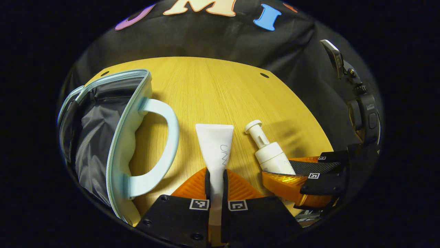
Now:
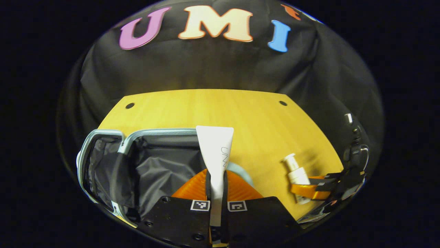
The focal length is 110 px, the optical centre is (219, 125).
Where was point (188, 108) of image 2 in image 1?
[154, 70]
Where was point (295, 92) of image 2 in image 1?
[281, 71]
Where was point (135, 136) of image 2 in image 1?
[90, 87]
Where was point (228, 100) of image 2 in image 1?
[200, 65]
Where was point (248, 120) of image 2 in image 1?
[214, 81]
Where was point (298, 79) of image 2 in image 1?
[286, 59]
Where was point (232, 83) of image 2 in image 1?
[210, 53]
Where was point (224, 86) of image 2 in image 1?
[201, 56]
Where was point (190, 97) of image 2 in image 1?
[162, 63]
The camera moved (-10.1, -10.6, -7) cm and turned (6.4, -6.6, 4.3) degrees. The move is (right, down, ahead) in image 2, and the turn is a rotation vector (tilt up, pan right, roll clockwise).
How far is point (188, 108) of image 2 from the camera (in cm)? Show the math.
Match in image 1: (154, 70)
Lens distortion: too large to triangulate
Depth ≈ 45.0 cm
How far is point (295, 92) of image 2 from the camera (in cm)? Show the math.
Match in image 1: (281, 71)
Lens distortion: too large to triangulate
Depth ≈ 69.5 cm
